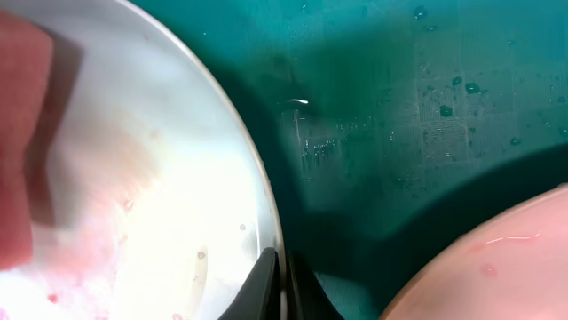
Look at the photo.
Tell me how far into the scene the spot at (x=189, y=113) sits, measured from the camera. I need it in mm. Return JSON.

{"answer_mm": 102}

Tell me how far into the scene the spot at (x=90, y=130) sits, measured from the camera. I need it in mm. Return JSON.

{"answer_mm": 113}

Tell me how far into the scene the spot at (x=34, y=35) sits, measured from the camera. I need it in mm. Return JSON.

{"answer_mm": 111}

